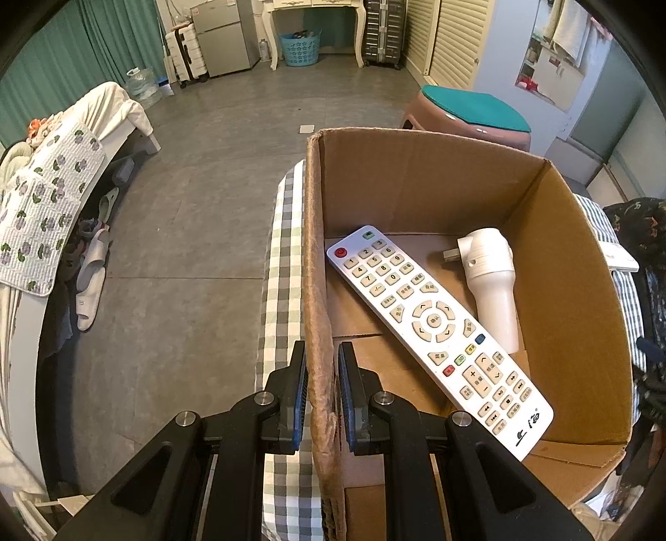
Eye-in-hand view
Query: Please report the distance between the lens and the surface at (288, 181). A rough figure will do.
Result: Estimated at 27 cm.
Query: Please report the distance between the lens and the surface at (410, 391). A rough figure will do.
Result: Estimated at 17 cm.
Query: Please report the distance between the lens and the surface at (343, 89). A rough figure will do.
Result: Estimated at 131 cm.
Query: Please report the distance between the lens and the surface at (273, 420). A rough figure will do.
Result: Estimated at 7 cm.
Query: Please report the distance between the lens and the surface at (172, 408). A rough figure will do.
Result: Estimated at 63 cm.
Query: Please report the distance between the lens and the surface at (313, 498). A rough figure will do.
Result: Estimated at 14 cm.
